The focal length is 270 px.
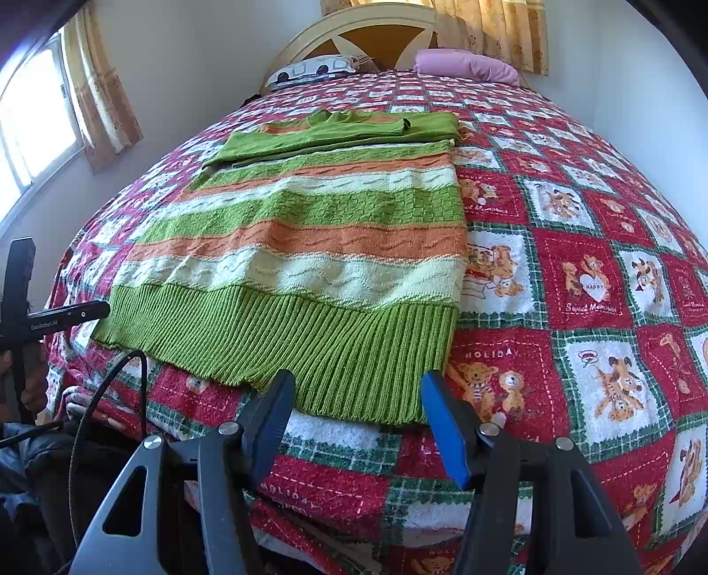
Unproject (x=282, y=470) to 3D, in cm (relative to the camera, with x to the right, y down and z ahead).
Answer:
(-3.9, 8.7, 12.0)

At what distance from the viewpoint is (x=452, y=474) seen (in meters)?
0.067

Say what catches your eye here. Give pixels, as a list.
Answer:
- pink pillow (465, 67)
- black cable (87, 415)
- patterned pillow (319, 69)

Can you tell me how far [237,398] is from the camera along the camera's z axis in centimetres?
15.2

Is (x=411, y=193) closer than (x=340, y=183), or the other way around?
(x=411, y=193)

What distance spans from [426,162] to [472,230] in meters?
0.109

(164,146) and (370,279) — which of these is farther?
(164,146)

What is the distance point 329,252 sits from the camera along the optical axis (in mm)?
205

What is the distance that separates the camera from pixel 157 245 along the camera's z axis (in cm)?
27.6

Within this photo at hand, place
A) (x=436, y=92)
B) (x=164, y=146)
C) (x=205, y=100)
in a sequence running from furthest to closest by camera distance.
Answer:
1. (x=205, y=100)
2. (x=164, y=146)
3. (x=436, y=92)

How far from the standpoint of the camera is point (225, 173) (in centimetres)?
37.9

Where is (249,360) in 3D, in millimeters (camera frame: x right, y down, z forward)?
(-68, 36, 162)

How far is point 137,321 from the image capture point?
0.210 metres

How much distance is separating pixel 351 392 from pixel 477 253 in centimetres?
13.9

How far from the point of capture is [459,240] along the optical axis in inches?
7.38

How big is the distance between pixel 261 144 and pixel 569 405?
1.778 ft

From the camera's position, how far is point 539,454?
0.199ft

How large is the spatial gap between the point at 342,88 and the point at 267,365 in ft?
3.593
